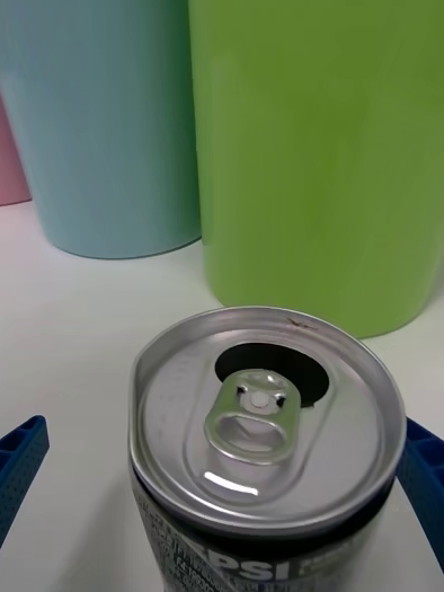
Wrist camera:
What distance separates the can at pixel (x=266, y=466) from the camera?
Close to 7.3 cm.
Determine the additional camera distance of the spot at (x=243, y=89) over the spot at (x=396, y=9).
About 3.2 cm.
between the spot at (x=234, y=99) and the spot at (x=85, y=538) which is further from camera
I think the spot at (x=234, y=99).
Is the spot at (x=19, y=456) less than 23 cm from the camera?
yes
